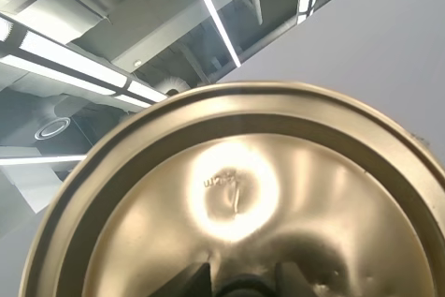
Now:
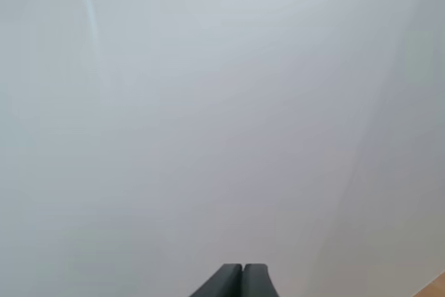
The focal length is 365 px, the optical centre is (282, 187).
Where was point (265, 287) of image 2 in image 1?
on the gripper
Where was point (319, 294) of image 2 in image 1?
out of view
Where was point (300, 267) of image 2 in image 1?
out of view
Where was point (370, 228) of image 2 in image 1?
out of view
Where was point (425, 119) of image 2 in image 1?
out of view
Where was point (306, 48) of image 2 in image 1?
out of view
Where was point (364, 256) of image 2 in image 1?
out of view
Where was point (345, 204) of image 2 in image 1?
out of view
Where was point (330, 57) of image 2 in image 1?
out of view
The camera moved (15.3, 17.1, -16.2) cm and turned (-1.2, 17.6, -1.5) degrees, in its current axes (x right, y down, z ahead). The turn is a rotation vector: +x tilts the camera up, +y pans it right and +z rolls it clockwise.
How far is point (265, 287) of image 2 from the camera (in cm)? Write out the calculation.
In image 1: it moves with the camera, so can't triangulate
Depth ≈ 10.0 cm
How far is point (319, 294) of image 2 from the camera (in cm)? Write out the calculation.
In image 1: out of view, so can't triangulate
Depth ≈ 68.5 cm
